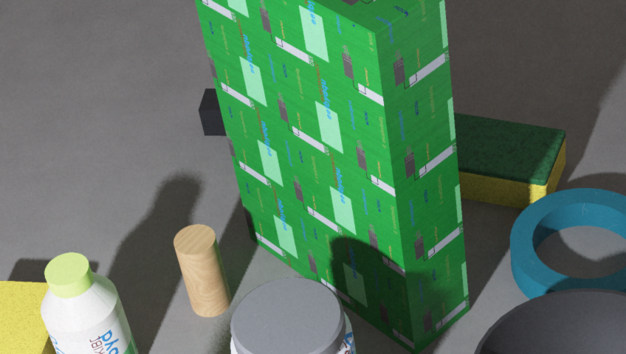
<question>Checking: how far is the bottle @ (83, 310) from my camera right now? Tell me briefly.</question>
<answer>The distance between the lens and the bottle @ (83, 310) is 907 mm.</answer>
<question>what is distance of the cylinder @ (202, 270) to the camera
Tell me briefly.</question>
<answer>The estimated depth of the cylinder @ (202, 270) from the camera is 970 mm.</answer>
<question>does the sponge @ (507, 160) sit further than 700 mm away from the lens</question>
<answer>Yes.</answer>
